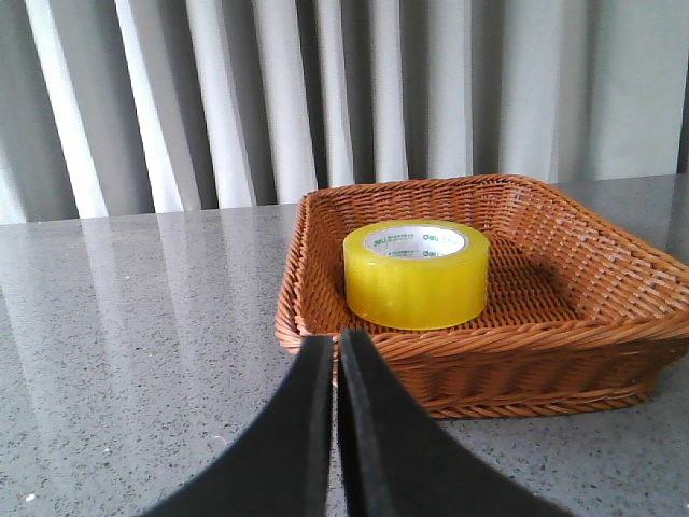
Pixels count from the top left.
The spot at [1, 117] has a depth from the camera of 722mm.
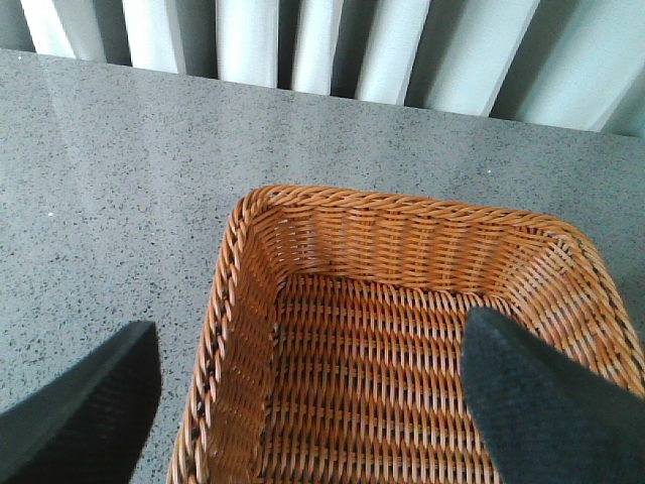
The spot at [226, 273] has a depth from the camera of 282mm.
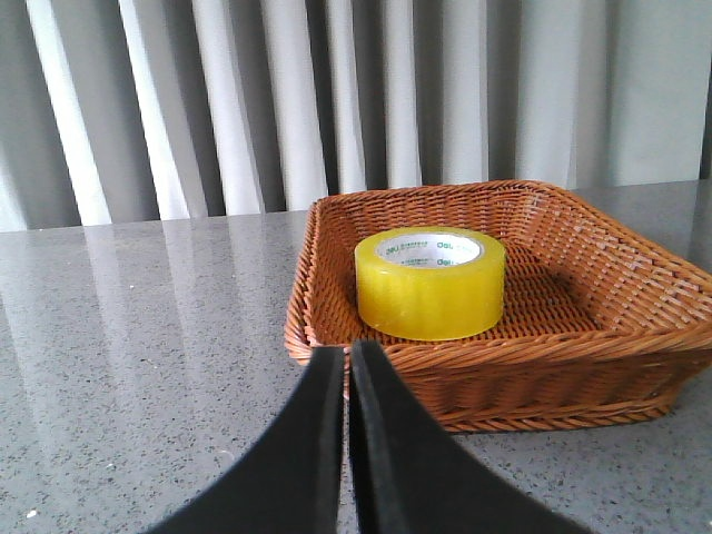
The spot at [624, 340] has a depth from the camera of 257mm.
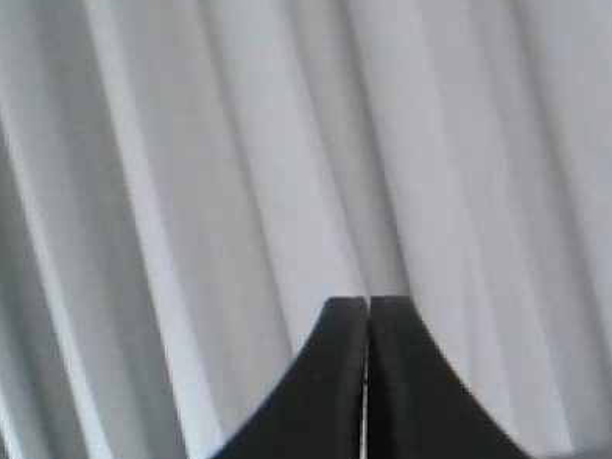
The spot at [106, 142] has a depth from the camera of 870mm.
